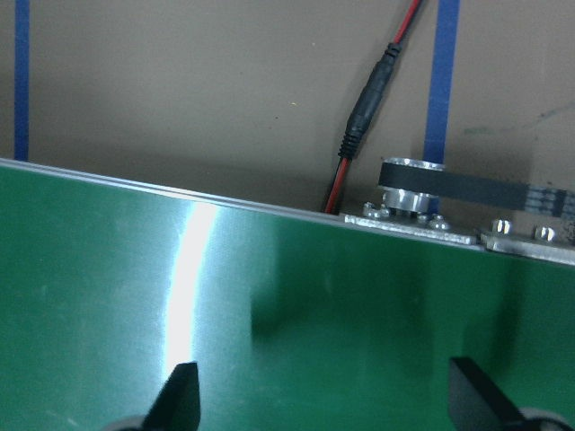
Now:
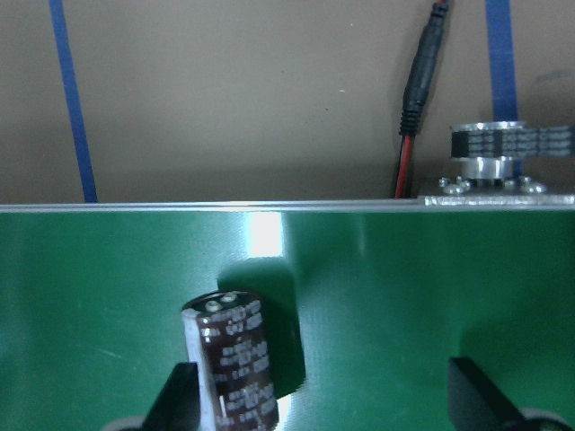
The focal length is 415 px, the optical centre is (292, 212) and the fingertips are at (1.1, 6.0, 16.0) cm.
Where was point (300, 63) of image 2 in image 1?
[259, 69]
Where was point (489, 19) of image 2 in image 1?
[434, 68]
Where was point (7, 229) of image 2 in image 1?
out of view
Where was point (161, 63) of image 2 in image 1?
[122, 36]
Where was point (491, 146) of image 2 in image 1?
[413, 182]
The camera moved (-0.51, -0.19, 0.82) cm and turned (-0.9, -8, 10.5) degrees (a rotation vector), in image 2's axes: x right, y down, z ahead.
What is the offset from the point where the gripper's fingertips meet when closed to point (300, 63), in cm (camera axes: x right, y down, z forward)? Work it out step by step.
Match in image 1: (259, 69)
Lens distortion: small
With the camera's turn undone = (259, 69) rotated by (0.9, 8, -10.5) degrees = (291, 66)
Parallax in x = 291 − 300 = -9 px, too small to triangulate
Depth ≈ 21.6 cm
Right of the camera = (x − centre x) × depth / focal length = (300 − 292) × 21.6 / 415 = 0.4 cm
Down from the camera = (y − centre y) × depth / focal length = (63 − 212) × 21.6 / 415 = -7.8 cm
Offset = (right, down, depth) − fingertips = (0.4, -7.8, 21.6) − (1.1, 6.0, 16.0) = (-0.7, -13.8, 5.6) cm
Between the fingers? no
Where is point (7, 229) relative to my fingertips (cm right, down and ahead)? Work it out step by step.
Match in image 1: out of view, so can't triangulate
Depth ≈ 21.0 cm
Right of the camera = (x − centre x) × depth / focal length = (7 − 292) × 21.0 / 415 = -14.4 cm
Down from the camera = (y − centre y) × depth / focal length = (229 − 212) × 21.0 / 415 = 0.9 cm
Offset = (right, down, depth) − fingertips = (-14.4, 0.9, 21.0) − (1.1, 6.0, 16.0) = (-15.5, -5.1, 5.0) cm
Between the fingers? no
